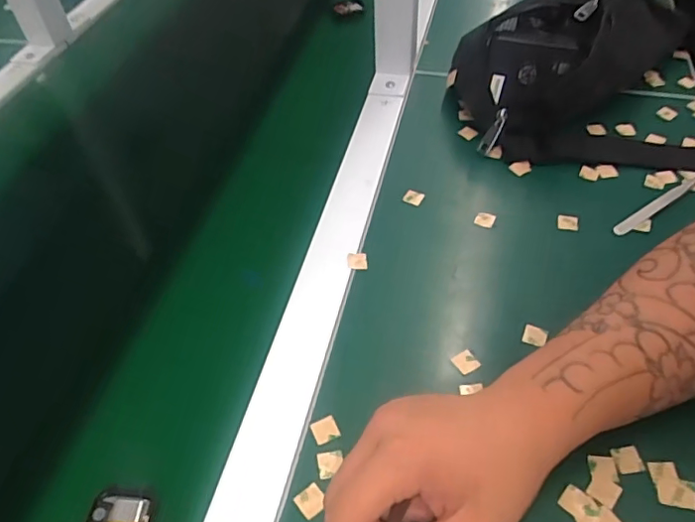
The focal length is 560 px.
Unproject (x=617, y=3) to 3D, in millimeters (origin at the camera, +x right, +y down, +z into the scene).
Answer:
(263, -251, 539)

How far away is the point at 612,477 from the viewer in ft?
1.071

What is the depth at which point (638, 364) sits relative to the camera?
312 mm

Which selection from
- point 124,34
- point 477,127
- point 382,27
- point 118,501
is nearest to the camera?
point 118,501

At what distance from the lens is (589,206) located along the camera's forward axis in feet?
1.568

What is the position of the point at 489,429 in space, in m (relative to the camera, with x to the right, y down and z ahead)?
(0.073, 0.087, 0.287)

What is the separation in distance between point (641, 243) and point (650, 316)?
0.149 m

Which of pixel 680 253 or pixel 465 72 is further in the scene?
pixel 465 72

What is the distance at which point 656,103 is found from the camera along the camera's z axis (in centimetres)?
57.6

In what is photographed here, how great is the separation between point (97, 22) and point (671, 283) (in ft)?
2.523

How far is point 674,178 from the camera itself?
0.496m

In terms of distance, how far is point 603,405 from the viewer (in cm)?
30.2

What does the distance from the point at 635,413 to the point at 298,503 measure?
200 mm

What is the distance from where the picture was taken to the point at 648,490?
32.1 centimetres

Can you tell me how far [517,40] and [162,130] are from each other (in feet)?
1.807

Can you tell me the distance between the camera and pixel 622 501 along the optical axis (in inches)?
12.50

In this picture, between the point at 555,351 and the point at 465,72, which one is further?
the point at 465,72

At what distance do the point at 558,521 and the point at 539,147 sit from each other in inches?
13.19

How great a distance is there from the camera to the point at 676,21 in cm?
59.1

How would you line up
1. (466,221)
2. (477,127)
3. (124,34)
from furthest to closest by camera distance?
(124,34) > (477,127) > (466,221)

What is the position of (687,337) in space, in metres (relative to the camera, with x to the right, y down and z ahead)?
(0.197, 0.044, 0.319)

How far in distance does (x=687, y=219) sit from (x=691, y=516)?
10.39 inches

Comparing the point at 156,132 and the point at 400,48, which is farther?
the point at 156,132
